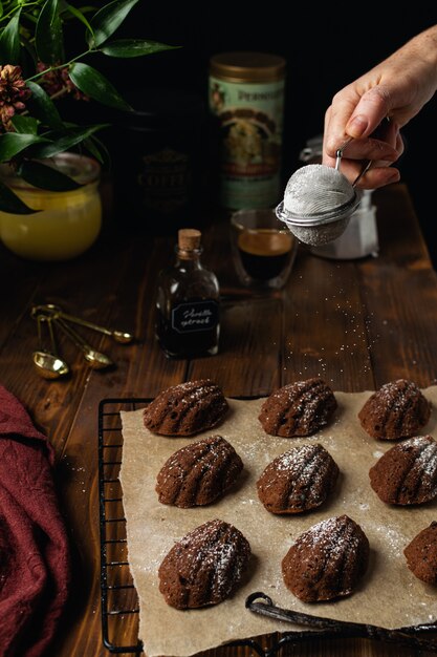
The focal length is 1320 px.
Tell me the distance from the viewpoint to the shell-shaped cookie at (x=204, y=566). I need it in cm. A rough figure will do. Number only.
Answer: 94
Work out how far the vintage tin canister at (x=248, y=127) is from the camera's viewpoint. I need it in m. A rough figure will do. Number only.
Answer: 1.43
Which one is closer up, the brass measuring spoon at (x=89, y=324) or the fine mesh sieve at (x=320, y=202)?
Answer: fine mesh sieve
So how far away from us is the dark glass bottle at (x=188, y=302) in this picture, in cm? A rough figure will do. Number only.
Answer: 119
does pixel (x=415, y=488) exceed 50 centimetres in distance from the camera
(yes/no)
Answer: Yes.
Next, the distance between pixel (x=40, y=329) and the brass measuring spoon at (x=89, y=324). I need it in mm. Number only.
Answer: 46
